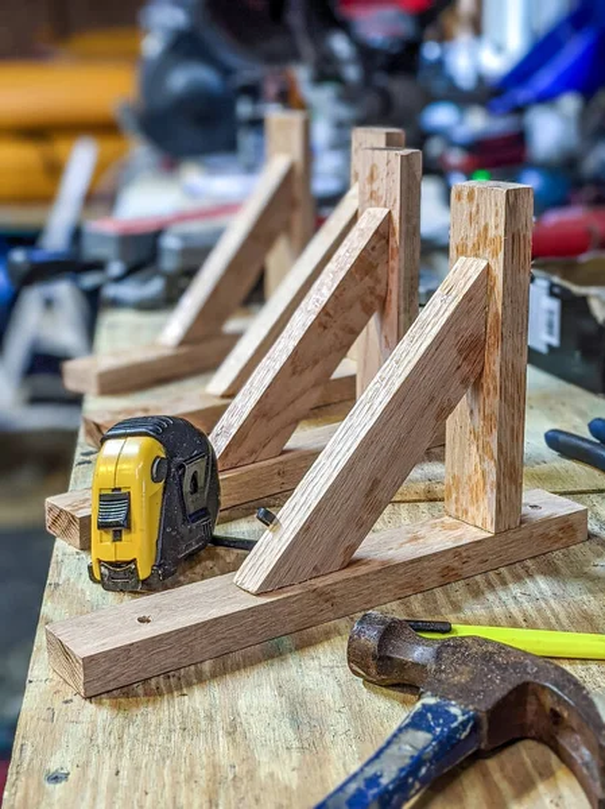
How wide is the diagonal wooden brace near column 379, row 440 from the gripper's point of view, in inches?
It measures about 1.4in.
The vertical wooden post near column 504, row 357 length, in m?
Somewhere around 0.155m.
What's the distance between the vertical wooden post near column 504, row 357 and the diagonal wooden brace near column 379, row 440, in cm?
Around 7.0cm, point to point.
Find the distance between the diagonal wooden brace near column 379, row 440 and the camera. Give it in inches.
Estimated at 29.6in.
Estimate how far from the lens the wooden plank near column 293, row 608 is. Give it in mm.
733mm.
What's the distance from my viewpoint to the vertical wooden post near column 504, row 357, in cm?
77.0cm from the camera.
